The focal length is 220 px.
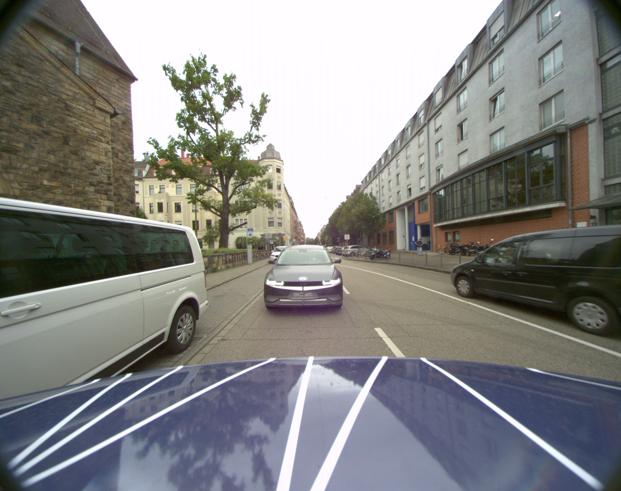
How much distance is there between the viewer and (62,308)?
1.70 m

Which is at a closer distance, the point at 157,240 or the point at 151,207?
the point at 157,240

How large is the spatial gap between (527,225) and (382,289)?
1313 cm

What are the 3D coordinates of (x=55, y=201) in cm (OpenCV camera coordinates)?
(-818, -148, 697)

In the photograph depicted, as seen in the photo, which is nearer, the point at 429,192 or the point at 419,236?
the point at 429,192

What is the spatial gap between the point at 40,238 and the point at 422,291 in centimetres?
876

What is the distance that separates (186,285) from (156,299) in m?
0.64

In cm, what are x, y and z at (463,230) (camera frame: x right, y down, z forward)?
(1410, -166, 2029)

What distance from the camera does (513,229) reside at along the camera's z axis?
50.0 ft

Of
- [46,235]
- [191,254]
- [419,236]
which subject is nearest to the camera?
[46,235]

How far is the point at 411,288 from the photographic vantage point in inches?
331

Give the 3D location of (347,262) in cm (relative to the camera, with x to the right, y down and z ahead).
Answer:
(350, 143, 2102)

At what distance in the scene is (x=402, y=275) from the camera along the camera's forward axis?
1203 centimetres

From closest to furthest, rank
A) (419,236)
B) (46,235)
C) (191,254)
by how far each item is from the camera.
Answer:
(46,235)
(191,254)
(419,236)

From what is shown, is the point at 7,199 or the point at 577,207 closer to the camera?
the point at 7,199

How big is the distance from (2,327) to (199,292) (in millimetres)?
2489

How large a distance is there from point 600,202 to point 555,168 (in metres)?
6.03

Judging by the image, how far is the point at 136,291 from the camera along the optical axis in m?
2.46

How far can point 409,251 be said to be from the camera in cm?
2982

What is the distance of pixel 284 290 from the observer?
187 inches

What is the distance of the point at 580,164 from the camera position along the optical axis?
11.4m

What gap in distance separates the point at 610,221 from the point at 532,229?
315 cm

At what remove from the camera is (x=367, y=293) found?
24.9 ft
